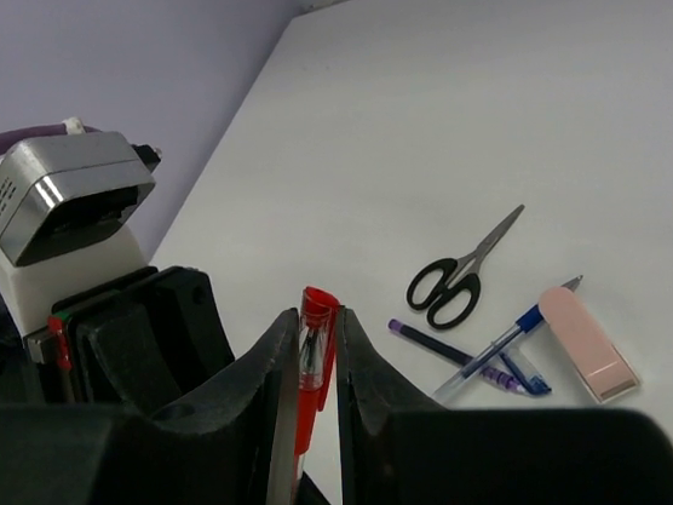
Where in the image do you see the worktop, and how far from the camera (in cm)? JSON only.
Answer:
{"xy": [528, 99], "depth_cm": 41.5}

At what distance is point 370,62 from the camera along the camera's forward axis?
23.81 inches

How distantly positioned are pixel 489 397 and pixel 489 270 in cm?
9.5

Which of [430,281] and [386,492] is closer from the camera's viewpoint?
[386,492]

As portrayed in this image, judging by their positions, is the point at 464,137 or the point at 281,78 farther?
the point at 281,78

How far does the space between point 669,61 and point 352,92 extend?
1.110 ft

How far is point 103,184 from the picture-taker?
0.471 feet

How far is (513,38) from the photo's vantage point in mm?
464

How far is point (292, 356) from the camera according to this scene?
11.3 centimetres

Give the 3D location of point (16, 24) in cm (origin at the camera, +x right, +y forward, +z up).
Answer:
(-39.9, 59.3, 28.4)

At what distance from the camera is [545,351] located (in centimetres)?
30.5

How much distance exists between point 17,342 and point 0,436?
0.662 feet

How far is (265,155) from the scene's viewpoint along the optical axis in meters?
0.66

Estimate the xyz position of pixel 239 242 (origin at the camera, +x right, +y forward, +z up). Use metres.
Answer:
(-0.120, 0.593, 0.012)

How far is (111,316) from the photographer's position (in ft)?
0.54

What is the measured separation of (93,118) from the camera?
66.5 centimetres

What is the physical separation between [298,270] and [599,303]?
285mm

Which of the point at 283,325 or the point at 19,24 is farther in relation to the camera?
the point at 19,24
